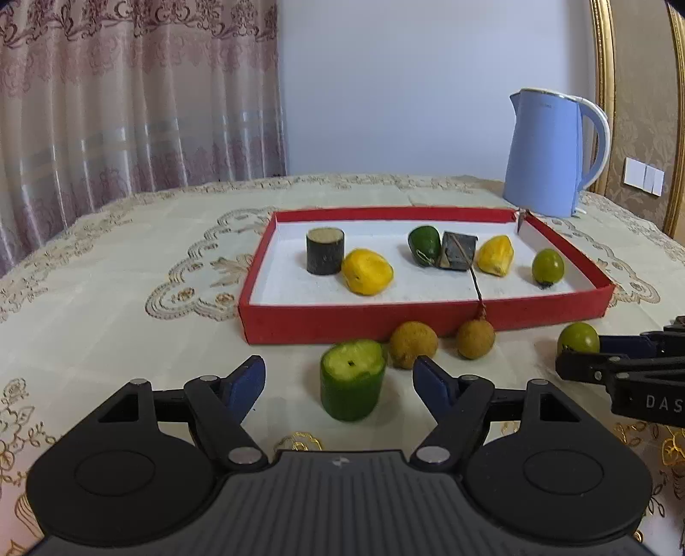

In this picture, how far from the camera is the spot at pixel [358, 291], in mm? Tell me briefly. Estimated at 261 mm.
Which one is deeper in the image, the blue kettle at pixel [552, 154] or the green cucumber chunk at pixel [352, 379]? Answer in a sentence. My answer is the blue kettle.
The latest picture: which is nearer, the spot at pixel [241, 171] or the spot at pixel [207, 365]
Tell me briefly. Should be the spot at pixel [207, 365].
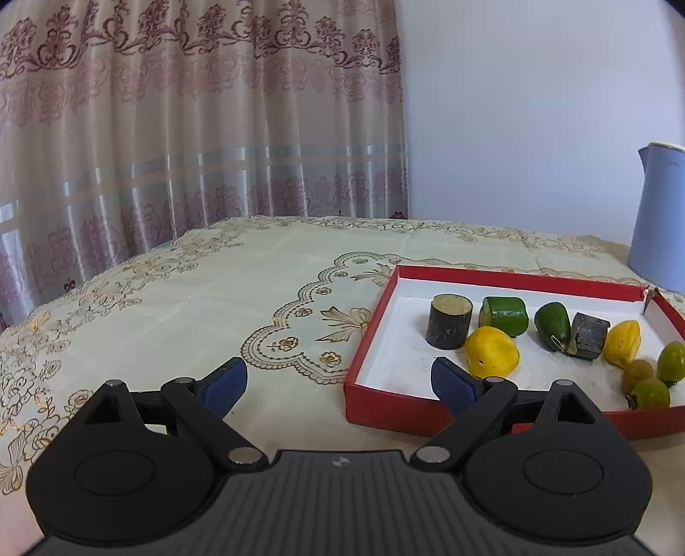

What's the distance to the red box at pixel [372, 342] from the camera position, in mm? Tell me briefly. Roughly 235 mm from the viewpoint.
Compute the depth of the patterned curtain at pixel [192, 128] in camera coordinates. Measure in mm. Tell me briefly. Depth: 775 mm.
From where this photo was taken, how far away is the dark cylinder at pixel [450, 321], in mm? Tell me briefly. Around 235 mm.
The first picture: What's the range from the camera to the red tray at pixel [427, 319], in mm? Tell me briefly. Maybe 204 mm.
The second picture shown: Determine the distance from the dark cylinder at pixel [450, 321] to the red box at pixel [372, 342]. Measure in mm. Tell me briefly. About 62 mm apart.
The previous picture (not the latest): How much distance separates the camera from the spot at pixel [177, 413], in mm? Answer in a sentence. It's about 84 mm away.
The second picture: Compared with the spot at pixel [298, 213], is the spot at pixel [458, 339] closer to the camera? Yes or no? yes
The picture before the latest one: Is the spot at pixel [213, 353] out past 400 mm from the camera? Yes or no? no
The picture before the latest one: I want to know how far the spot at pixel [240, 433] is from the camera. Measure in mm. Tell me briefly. Roughly 68 mm.
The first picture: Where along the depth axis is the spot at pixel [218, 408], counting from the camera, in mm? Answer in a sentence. It's 77 mm away.
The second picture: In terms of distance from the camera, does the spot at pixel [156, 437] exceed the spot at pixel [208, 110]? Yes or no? no
